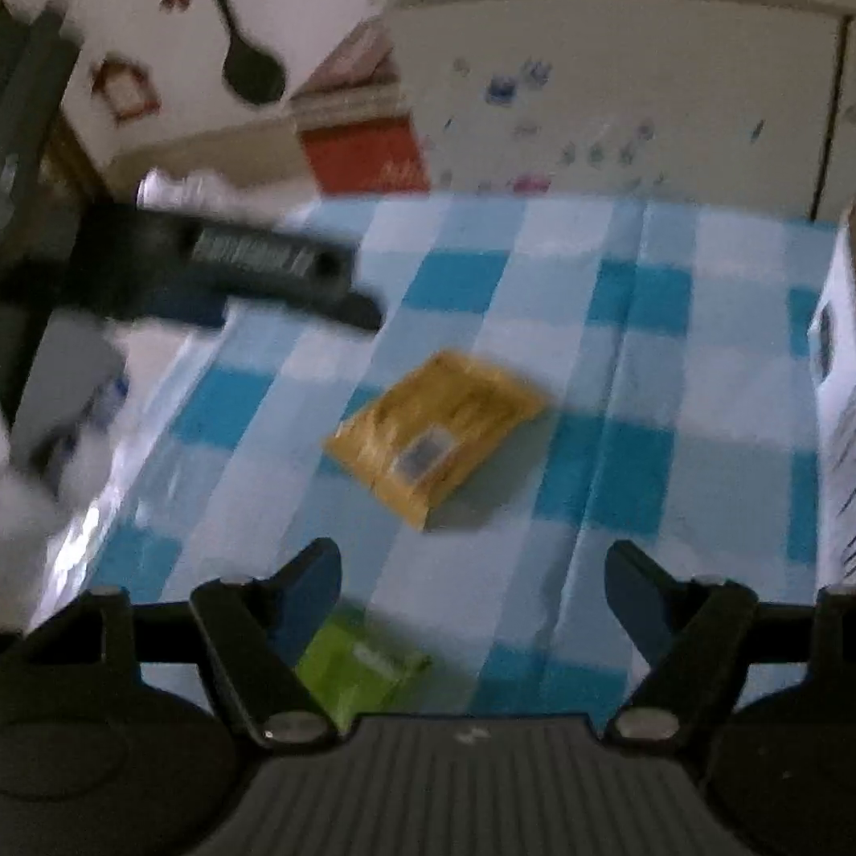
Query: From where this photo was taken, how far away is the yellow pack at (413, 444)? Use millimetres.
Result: roughly 268 millimetres
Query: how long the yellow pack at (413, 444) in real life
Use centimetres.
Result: roughly 8.6 centimetres
